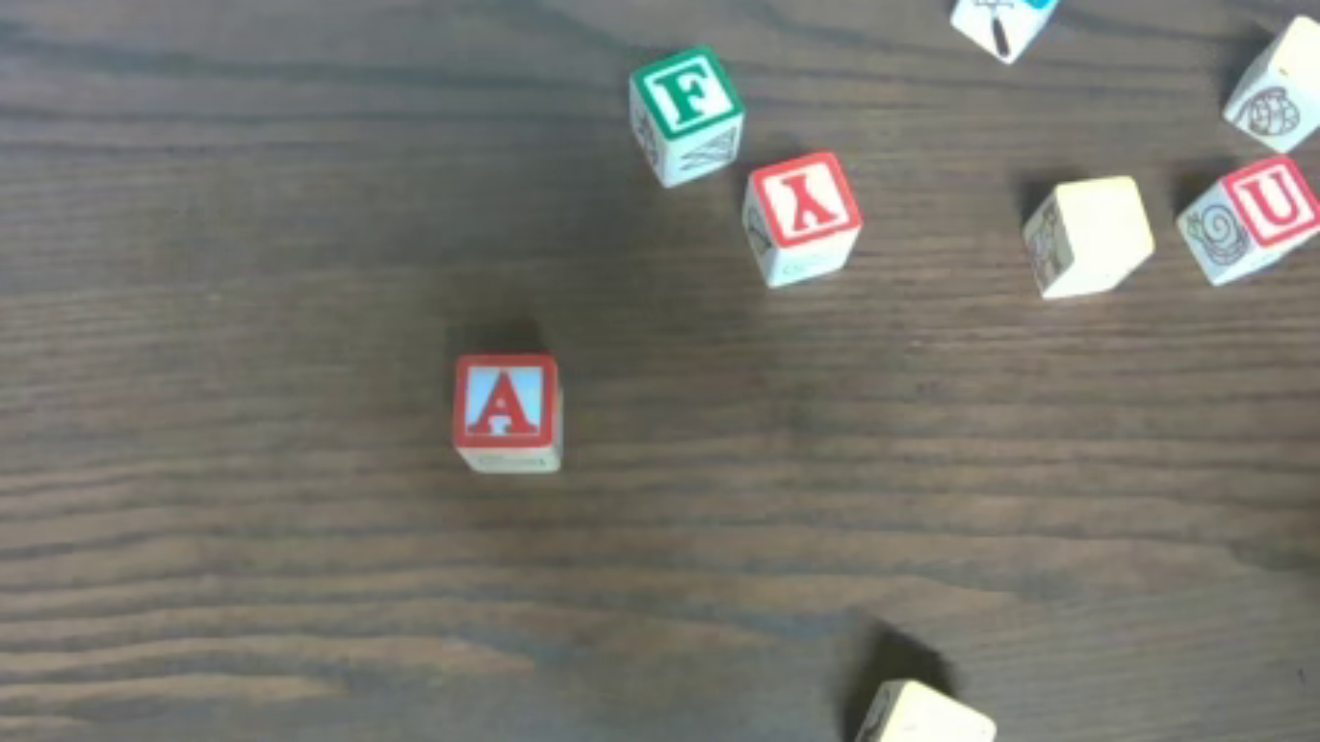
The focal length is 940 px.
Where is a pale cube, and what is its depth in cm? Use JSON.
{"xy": [1087, 235], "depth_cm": 31.6}
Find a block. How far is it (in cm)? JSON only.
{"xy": [928, 734], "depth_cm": 27.3}
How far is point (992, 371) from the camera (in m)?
0.34
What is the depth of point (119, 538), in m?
0.30
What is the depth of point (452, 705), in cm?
29.2
